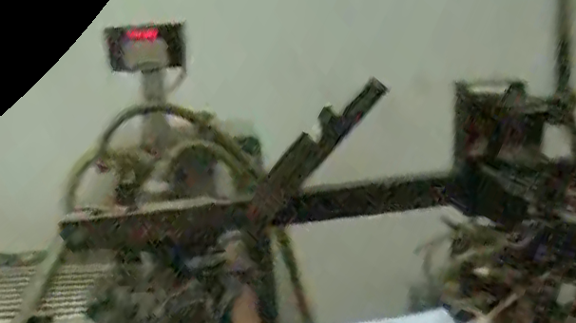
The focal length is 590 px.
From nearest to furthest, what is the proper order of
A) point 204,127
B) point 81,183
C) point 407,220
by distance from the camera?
point 407,220, point 81,183, point 204,127

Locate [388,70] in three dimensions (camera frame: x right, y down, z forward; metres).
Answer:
(0.149, -0.135, 0.881)

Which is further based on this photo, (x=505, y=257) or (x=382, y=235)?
(x=382, y=235)

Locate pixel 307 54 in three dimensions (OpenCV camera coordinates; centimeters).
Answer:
(3.5, -19.2, 106.5)

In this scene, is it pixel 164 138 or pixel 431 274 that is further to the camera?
pixel 164 138

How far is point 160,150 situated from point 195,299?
361 mm

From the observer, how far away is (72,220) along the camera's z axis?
0.83 m

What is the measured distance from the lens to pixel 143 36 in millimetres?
1010

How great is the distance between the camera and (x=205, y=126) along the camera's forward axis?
3.843ft

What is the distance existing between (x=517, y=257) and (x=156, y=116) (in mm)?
635

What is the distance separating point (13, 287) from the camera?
963mm

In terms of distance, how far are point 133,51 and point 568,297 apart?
0.76m

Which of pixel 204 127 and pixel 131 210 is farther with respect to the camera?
pixel 204 127

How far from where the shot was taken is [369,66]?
2.948 feet

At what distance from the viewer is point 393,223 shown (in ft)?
2.97

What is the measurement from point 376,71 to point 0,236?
2103 millimetres

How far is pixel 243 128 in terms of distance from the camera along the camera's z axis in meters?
1.35

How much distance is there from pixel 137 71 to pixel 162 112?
82mm

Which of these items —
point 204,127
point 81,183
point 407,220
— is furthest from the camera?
point 204,127

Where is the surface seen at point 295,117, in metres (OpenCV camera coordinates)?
(0.014, -0.089, 1.192)

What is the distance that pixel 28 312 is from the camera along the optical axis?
916mm

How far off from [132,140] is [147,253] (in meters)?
0.26

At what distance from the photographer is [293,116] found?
1.20 m
